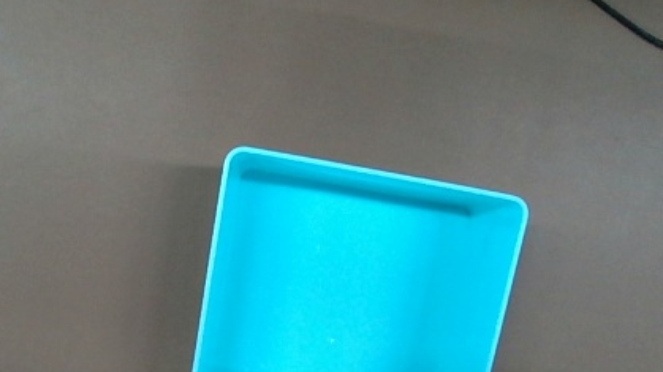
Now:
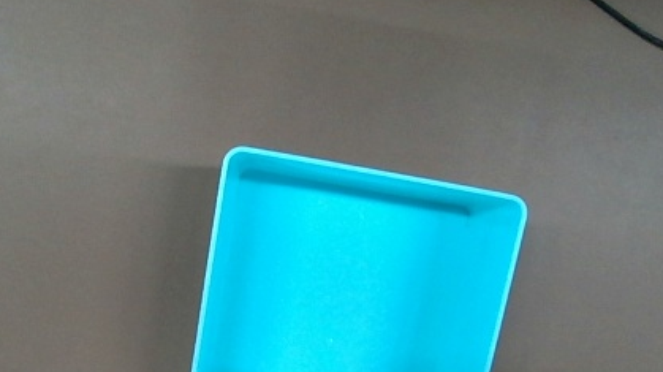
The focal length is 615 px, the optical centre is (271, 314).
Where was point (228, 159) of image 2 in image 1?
[230, 159]
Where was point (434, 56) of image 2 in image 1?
[436, 56]
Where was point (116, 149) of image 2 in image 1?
[117, 149]
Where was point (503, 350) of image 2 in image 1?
[504, 351]
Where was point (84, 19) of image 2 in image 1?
[86, 19]
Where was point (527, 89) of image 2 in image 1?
[529, 90]
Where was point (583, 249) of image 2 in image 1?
[583, 250]
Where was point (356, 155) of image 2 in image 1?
[358, 156]
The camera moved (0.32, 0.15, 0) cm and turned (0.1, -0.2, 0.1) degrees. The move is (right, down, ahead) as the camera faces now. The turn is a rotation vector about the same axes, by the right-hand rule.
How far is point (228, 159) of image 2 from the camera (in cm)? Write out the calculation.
In image 1: (230, 159)
Lens distortion: small
Without the rotation = (230, 159) rotated by (-0.1, 0.2, -0.1) degrees = (232, 160)
Disparity in x = 232 - 228 = 4 px, too small to triangulate
Depth by eye ~ 45.6 cm
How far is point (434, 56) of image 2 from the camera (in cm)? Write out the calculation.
In image 1: (436, 56)
Lens distortion: small
Without the rotation = (436, 56) rotated by (-0.1, 0.2, -0.1) degrees = (438, 57)
Disparity in x = 438 - 434 = 4 px, too small to triangulate
Depth by eye ~ 54.8 cm
